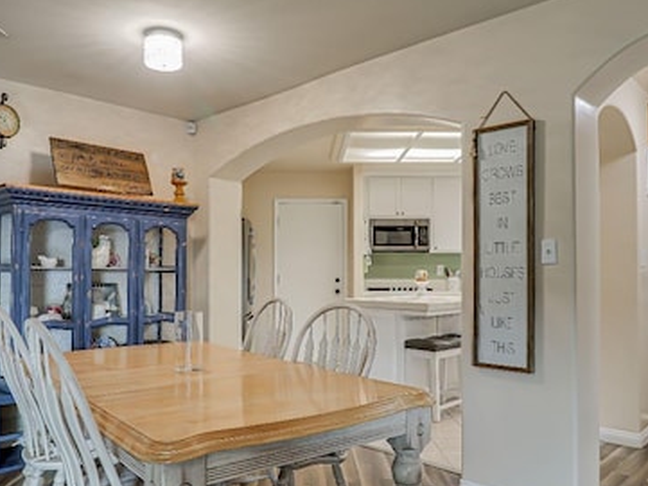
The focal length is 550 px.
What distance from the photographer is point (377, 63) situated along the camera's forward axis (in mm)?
3292

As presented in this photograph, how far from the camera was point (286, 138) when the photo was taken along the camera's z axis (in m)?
3.99

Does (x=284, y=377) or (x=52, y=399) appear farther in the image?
(x=284, y=377)

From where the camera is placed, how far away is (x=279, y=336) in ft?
9.33

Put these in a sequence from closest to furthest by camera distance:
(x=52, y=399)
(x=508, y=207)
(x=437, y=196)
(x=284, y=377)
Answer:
(x=52, y=399), (x=284, y=377), (x=508, y=207), (x=437, y=196)

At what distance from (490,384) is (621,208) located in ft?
5.80

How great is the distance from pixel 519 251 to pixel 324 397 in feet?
4.47

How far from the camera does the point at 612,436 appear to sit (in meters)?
3.72

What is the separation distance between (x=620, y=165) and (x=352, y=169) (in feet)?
10.7

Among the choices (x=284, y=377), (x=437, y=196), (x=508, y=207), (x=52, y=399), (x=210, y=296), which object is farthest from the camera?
(x=437, y=196)

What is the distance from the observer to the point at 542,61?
8.62 feet

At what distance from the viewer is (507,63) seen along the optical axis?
2.75 m

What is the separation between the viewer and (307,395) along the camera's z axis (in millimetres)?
1787

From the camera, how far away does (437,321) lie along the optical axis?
15.2ft

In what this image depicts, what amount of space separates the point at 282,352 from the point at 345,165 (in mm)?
4015

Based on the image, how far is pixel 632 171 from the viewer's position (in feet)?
12.2

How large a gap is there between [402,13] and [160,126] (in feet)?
7.99

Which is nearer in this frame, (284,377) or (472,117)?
(284,377)

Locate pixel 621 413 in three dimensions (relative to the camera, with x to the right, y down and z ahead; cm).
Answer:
(199, 114, 369)

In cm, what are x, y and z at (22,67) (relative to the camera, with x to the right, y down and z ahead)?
(-187, -109, 337)

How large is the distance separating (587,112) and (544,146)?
30cm

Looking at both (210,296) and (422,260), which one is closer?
(210,296)

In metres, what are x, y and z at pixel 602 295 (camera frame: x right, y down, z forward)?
(1.90, 0.36, 3.81)
